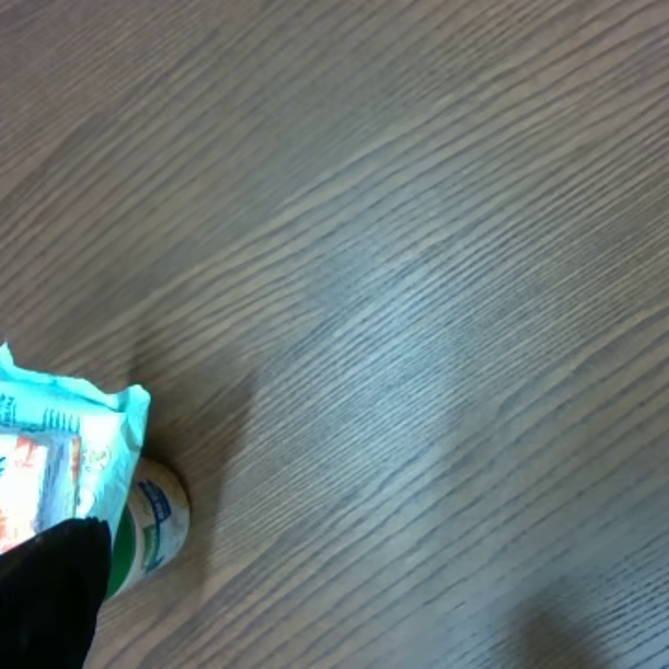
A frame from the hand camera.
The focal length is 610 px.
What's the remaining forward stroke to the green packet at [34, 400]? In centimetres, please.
14.4cm
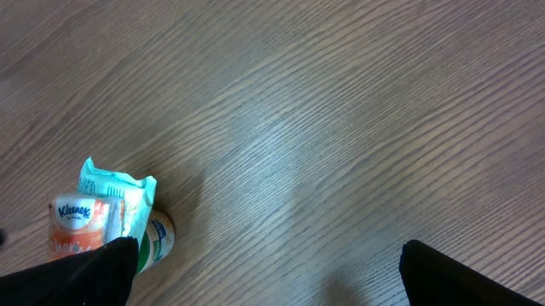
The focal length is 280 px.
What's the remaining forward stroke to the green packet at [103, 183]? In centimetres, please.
14.4cm
